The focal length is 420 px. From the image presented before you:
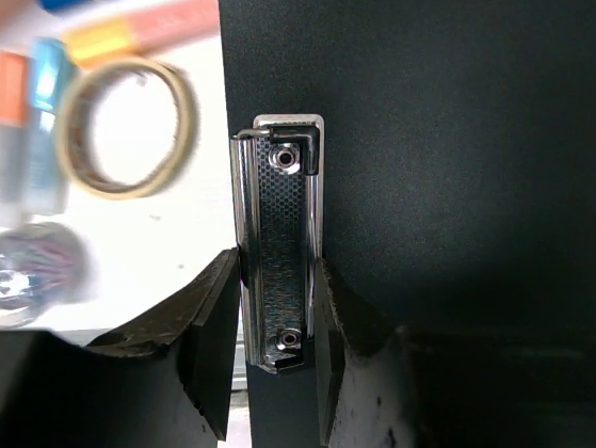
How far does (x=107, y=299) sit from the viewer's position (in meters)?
0.313

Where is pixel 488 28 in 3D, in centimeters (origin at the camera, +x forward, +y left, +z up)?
(12.6, -5.8, 6.0)

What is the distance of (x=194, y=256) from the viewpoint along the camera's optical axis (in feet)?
0.999

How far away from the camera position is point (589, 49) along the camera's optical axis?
132 mm

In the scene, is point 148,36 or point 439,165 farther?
point 148,36

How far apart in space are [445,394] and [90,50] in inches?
11.80

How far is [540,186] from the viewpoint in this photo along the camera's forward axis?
14.3 centimetres

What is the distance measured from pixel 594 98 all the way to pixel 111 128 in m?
0.273

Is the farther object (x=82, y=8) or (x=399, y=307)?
(x=82, y=8)

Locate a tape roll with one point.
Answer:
(129,129)

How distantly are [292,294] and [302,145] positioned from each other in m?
0.049

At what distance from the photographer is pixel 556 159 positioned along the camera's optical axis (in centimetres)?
14.0

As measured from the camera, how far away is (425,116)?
0.132m

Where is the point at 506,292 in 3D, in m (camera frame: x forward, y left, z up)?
(0.154, -0.077, -0.025)

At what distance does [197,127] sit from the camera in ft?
0.936

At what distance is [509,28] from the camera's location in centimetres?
12.7

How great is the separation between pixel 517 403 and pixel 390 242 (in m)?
0.115

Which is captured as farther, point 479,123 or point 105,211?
point 105,211
